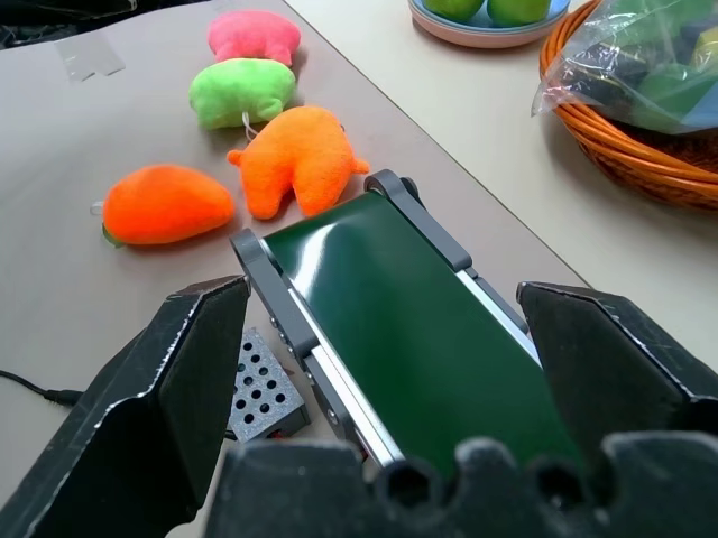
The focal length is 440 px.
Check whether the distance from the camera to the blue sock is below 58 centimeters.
I can't find the blue sock in this picture.

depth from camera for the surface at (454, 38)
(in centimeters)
49.2 centimeters

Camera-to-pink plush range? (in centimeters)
45.5 centimeters

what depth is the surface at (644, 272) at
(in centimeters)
31.7 centimeters

